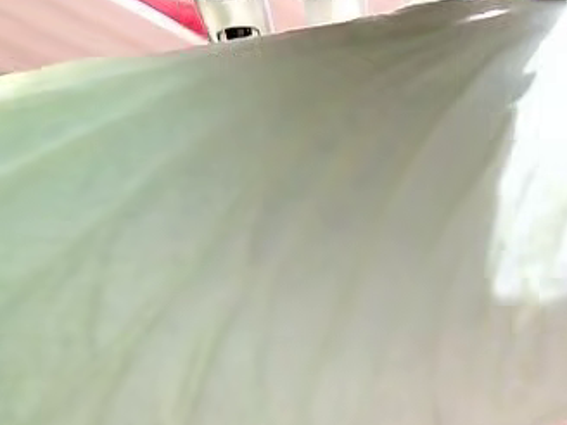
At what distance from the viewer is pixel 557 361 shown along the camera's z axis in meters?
0.104

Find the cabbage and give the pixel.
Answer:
(254, 298)

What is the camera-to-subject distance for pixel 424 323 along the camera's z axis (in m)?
0.107

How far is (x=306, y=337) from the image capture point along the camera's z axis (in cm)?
10.8

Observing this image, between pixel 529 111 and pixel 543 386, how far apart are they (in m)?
0.059

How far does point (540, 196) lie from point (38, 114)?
0.339ft

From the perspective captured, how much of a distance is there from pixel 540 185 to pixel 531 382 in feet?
0.138

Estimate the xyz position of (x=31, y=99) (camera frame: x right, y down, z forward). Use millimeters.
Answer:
(-48, -22, 118)

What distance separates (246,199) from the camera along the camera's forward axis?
0.114 m

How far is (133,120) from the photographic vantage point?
11.7 cm

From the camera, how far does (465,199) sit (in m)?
0.112

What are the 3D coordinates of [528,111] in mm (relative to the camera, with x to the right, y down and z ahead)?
(54, -22, 112)

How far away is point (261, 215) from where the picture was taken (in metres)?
0.114

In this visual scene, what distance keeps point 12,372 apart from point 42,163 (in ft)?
0.130

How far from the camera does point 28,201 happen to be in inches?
4.55
